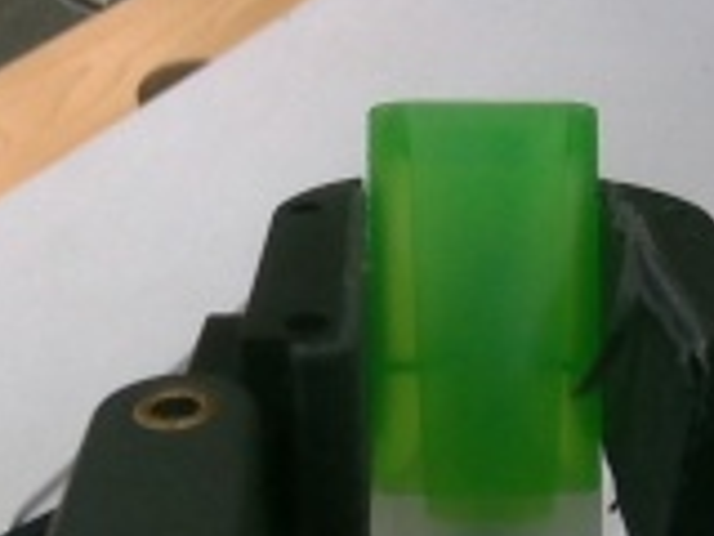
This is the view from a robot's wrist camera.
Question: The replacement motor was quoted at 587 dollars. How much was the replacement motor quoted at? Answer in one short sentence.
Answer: The replacement motor was quoted at 587 dollars.

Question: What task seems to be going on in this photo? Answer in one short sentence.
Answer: A green see-through object is being held between two black jaws.

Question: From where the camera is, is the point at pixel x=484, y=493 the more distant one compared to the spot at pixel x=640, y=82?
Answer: no

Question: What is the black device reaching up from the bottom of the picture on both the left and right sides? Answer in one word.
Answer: Gripper

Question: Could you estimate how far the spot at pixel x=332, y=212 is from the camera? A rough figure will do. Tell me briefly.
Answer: 98 mm, roughly.

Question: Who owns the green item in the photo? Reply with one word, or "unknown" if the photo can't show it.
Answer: Unknown

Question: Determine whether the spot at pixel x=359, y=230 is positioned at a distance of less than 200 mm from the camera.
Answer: yes

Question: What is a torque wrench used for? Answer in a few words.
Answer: Tightening bolts to a set torque

